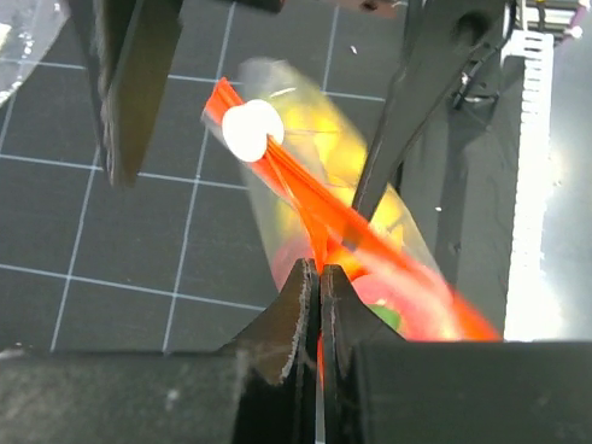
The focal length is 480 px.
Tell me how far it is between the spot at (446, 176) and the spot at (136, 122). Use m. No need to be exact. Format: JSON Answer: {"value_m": 0.32}
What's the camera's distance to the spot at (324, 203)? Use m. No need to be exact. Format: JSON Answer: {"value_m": 0.14}
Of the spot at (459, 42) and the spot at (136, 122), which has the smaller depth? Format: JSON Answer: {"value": "spot at (459, 42)"}
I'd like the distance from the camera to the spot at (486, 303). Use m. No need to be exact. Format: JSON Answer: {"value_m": 0.40}
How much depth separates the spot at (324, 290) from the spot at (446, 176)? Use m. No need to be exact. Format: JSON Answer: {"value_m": 0.31}
